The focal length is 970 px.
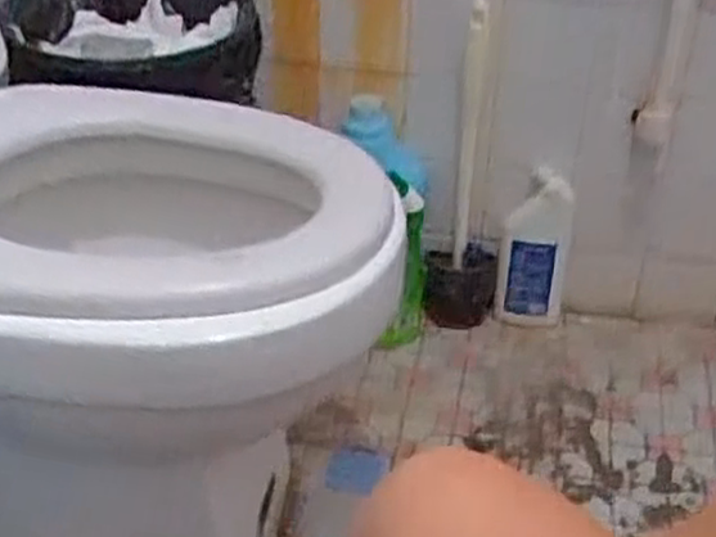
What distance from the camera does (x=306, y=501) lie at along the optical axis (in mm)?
1030

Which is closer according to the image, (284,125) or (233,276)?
(233,276)

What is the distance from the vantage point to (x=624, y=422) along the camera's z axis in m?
1.167

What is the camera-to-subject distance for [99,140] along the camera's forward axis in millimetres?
865

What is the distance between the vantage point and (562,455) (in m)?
1.122

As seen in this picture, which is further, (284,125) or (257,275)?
(284,125)

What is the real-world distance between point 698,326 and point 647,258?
16.6 centimetres

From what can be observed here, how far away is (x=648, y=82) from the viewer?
1.184 m

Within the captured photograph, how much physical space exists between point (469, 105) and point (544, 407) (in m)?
0.394

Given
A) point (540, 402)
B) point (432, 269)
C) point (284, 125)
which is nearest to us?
point (284, 125)

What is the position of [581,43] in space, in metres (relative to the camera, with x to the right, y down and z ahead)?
(0.270, -0.272, 1.165)

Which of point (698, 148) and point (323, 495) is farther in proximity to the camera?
point (698, 148)

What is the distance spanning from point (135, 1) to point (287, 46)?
18.5cm

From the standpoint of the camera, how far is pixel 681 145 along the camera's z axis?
1192mm

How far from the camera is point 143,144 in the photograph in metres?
0.869

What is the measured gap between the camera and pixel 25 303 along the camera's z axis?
0.656 m

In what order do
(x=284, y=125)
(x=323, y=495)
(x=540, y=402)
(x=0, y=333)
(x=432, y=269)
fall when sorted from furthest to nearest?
(x=432, y=269) → (x=540, y=402) → (x=323, y=495) → (x=284, y=125) → (x=0, y=333)

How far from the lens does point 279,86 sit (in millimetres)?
1258

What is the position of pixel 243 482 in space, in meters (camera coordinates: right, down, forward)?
(-0.109, 0.205, 0.925)

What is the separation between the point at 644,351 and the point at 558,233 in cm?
25.0

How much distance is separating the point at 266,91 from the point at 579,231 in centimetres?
44.3

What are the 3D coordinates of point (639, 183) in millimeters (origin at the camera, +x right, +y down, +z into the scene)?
(369, -112, 1251)

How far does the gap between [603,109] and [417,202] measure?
269mm
